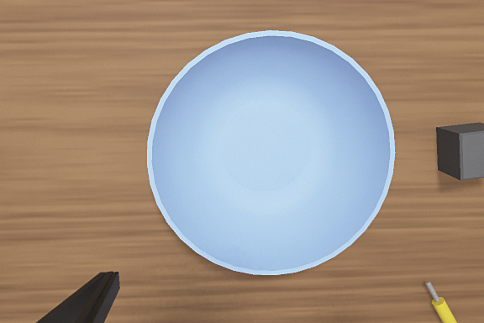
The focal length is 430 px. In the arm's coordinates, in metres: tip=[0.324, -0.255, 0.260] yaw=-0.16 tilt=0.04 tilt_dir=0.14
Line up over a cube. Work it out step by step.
Cube: at (472, 151)
Where the gripper would land: (252, 137)
Gap right in the picture ≈ 0.140 m
Gap up in the picture ≈ -0.010 m
Picture right, in the arm's axes = (cos(yaw), sin(yaw)) = (cos(-0.16), sin(-0.16)) = (0.987, -0.159)
Picture up, in the arm's axes = (-sin(yaw), cos(yaw)) = (0.159, 0.987)
Move = gap right * picture right + gap up * picture up = 0.140 * (0.987, -0.159) + (-0.010) * (0.159, 0.987) = (0.137, -0.032) m
Target = tip + move = (0.324, -0.255) + (0.137, -0.032) = (0.461, -0.287) m
Length of the move = sqrt(0.137^2 + (-0.032)^2) = 0.141 m
Lined up before the move (within 0.02 m)? 0.141 >= 0.02, so no
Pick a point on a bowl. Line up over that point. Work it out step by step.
Bowl: at (271, 152)
Where the gripper would land: (252, 137)
Gap right in the picture ≈ 0.012 m
Gap up in the picture ≈ -0.011 m
Picture right, in the arm's axes = (cos(yaw), sin(yaw)) = (cos(-0.16), sin(-0.16)) = (0.987, -0.159)
Picture up, in the arm's axes = (-sin(yaw), cos(yaw)) = (0.159, 0.987)
Move = gap right * picture right + gap up * picture up = 0.012 * (0.987, -0.159) + (-0.011) * (0.159, 0.987) = (0.010, -0.013) m
Target = tip + move = (0.324, -0.255) + (0.010, -0.013) = (0.334, -0.268) m
Length of the move = sqrt(0.010^2 + (-0.013)^2) = 0.016 m
Lined up before the move (within 0.02 m)? 0.016 < 0.02, so yes
